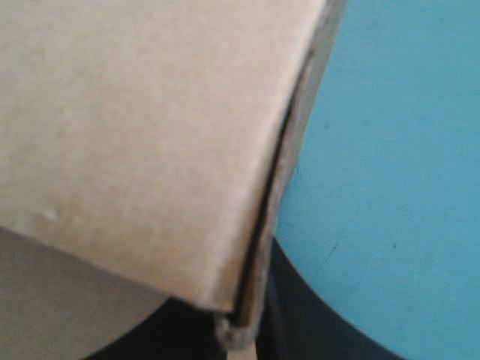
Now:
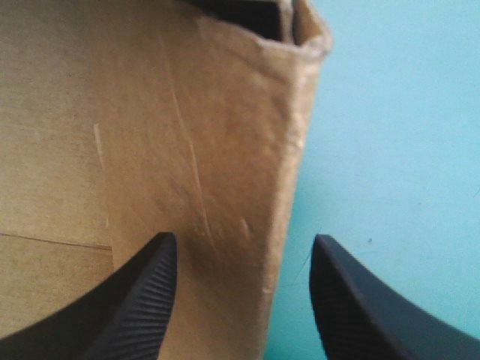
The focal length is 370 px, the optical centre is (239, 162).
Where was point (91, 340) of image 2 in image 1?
on the gripper
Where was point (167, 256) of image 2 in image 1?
on the gripper
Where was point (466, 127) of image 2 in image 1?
out of view
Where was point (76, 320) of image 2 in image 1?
on the gripper
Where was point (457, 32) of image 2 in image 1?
out of view
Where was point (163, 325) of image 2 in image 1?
on the gripper
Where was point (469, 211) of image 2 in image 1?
out of view
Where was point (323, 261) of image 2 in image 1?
on the gripper
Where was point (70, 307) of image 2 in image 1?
on the gripper
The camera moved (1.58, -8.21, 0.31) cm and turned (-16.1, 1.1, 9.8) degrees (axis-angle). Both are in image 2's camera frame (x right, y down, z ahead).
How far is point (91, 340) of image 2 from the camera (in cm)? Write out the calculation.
Match in image 1: it moves with the camera, so can't triangulate
Depth ≈ 6.4 cm
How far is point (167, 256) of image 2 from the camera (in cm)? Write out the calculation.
Match in image 1: it moves with the camera, so can't triangulate
Depth ≈ 10.7 cm
